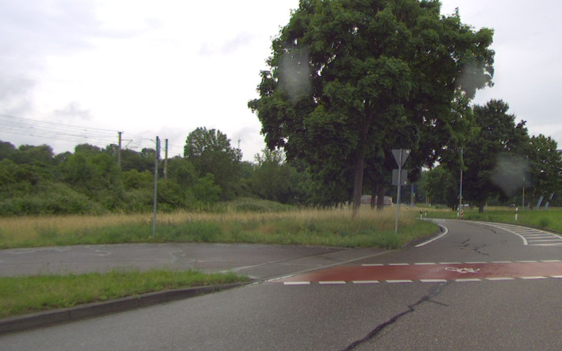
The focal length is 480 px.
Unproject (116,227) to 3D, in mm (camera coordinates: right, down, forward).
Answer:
(-5327, 1667, 16177)

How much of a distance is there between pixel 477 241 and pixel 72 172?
4839cm

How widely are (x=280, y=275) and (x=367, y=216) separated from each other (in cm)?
1410

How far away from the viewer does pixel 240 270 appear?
10.4 meters

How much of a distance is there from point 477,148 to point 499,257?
1942 inches

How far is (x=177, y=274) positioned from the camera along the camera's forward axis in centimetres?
904

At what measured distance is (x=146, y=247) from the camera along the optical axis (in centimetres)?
1292

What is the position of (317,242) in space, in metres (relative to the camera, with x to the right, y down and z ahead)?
(1.22, 2.14, 15.63)

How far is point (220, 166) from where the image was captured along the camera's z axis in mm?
81442

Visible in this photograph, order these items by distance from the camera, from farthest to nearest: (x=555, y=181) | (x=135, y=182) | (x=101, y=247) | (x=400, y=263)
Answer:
(x=555, y=181)
(x=135, y=182)
(x=101, y=247)
(x=400, y=263)

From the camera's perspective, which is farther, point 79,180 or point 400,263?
point 79,180

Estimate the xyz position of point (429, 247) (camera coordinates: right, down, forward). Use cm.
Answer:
(502, 235, 1556)

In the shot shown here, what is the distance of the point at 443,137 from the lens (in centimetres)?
3042

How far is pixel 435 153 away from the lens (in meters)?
33.9

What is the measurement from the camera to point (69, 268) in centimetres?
886

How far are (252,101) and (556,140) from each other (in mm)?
66842

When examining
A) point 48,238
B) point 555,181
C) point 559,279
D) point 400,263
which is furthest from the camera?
point 555,181

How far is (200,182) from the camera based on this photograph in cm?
6954

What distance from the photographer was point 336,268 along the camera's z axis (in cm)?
1095

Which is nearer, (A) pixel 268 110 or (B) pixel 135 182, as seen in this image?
(A) pixel 268 110

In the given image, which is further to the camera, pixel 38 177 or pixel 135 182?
pixel 135 182

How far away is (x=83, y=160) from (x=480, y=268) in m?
53.5

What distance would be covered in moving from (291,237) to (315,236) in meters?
1.06
